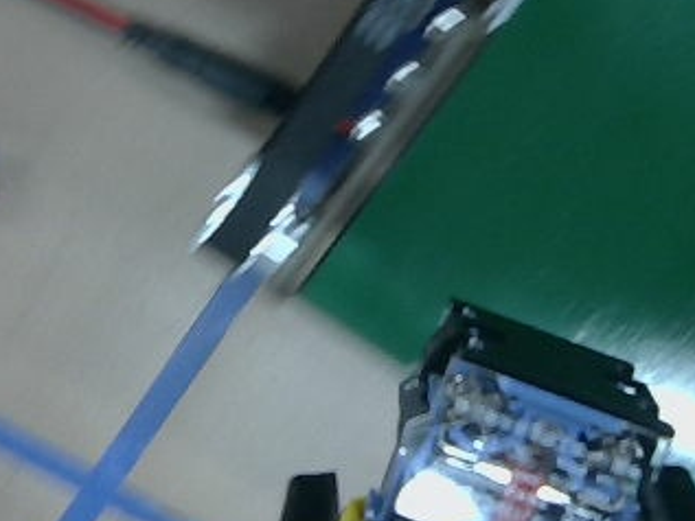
The distance between the lens and the surface at x=169, y=462 is 0.339 meters.
Relative to the camera, the surface at x=518, y=12 sits at a depth of 0.217 meters.
The distance from the camera to the surface at x=224, y=325 is 0.322 meters.
